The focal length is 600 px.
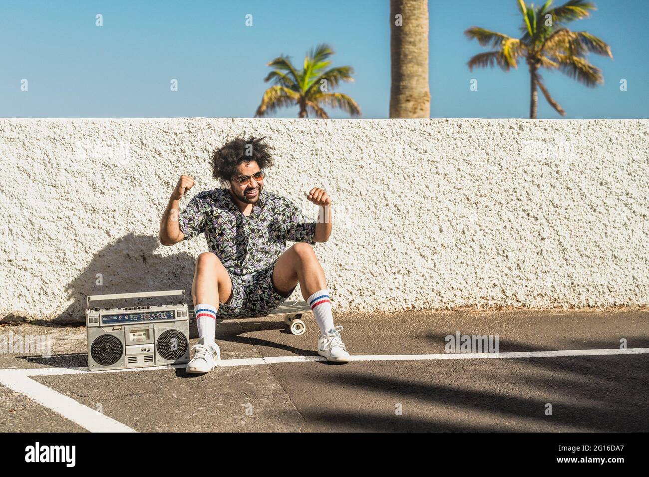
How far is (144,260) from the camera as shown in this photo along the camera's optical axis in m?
4.79

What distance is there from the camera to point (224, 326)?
15.6 ft

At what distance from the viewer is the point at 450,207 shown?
509cm

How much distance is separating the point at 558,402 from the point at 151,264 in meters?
3.18

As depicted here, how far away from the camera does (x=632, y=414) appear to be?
2.93m

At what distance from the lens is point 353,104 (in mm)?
30734

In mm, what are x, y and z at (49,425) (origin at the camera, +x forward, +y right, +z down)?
(2756, -1271, 867)

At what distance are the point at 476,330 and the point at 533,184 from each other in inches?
58.1

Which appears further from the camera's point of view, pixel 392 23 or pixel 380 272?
pixel 392 23

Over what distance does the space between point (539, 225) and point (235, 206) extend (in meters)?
2.71

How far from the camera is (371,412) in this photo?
9.57 feet

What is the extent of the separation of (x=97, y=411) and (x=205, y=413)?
1.77 feet

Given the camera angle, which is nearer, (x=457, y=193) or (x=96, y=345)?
(x=96, y=345)

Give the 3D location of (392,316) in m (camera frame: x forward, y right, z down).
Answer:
(5.02, 0.57, 0.66)

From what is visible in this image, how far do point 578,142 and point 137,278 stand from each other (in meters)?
3.94

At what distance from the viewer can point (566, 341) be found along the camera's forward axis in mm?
4352

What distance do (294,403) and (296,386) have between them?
27 cm

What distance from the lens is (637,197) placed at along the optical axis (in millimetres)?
5332

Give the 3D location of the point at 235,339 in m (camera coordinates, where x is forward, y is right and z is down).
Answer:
(4.40, -0.65, 0.75)

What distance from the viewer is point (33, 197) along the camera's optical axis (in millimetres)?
4641
